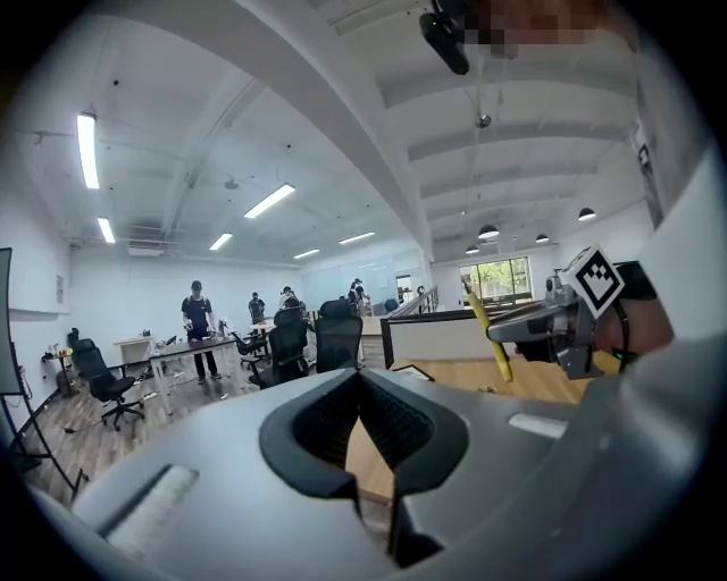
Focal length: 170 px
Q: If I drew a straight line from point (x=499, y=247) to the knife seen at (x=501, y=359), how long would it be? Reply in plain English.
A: Looks like 24.5 ft.
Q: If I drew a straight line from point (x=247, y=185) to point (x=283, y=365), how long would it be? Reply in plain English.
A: Looks like 12.1 ft.
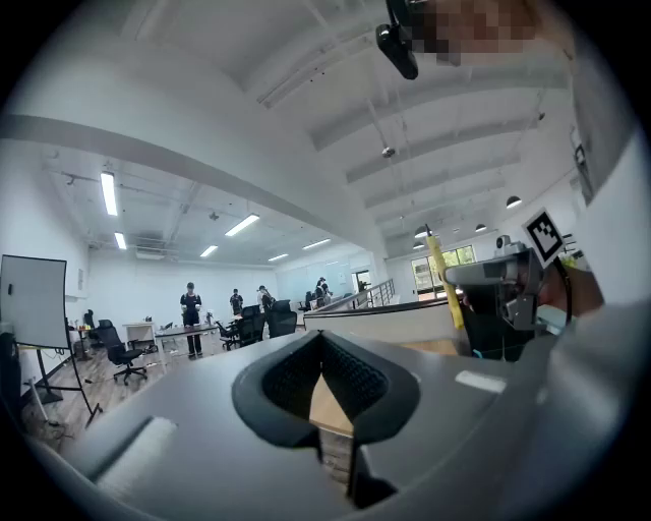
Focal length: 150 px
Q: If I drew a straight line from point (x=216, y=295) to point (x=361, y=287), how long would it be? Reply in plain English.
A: Looks like 19.1 ft.
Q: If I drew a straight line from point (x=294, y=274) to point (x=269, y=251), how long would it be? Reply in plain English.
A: Looks like 5.8 ft.
